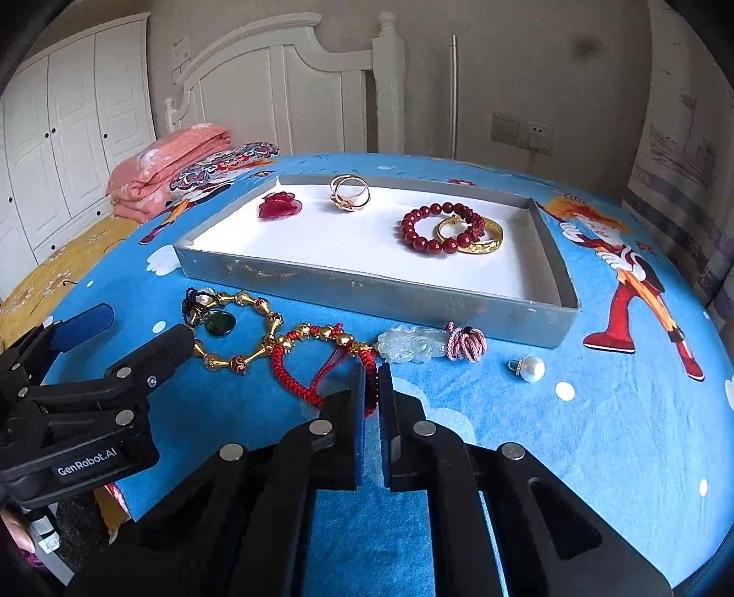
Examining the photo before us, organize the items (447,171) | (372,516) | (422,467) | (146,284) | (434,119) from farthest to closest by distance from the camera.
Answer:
1. (434,119)
2. (447,171)
3. (146,284)
4. (372,516)
5. (422,467)

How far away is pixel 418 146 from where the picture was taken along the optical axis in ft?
2.514

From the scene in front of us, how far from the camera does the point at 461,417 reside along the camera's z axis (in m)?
0.119

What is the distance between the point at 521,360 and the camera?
5.09 inches

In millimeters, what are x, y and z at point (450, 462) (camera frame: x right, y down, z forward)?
(20, 38, 59)

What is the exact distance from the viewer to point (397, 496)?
0.094 meters

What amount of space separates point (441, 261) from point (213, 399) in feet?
0.581

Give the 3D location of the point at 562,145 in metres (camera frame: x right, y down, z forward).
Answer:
(0.523, -0.428, 0.545)

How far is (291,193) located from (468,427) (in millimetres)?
273

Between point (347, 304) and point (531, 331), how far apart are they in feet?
0.354

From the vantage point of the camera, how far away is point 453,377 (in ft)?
0.444

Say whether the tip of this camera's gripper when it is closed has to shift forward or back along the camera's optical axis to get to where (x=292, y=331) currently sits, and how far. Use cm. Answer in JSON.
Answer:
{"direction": "forward", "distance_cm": 3.0}

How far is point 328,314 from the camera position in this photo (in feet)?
0.565

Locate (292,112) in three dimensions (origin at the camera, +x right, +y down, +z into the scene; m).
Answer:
(-0.279, -0.693, 0.831)

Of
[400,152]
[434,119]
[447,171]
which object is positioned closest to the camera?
[447,171]

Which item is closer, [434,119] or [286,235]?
[286,235]

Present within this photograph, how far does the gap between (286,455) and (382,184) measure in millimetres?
275

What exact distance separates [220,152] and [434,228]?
0.953 meters

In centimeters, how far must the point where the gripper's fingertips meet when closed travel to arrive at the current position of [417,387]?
2.3

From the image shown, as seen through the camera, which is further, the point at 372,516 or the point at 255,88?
the point at 255,88

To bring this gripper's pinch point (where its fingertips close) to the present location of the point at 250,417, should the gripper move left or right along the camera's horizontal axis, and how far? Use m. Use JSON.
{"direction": "left", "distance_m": 0.059}

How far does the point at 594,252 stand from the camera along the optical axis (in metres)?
0.224

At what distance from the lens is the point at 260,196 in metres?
0.287

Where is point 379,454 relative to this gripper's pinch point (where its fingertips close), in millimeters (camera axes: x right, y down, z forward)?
(3, 28, -20)

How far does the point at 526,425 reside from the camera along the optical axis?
111 mm

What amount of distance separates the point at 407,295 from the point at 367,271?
6.2cm

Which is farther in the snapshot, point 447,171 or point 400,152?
point 400,152
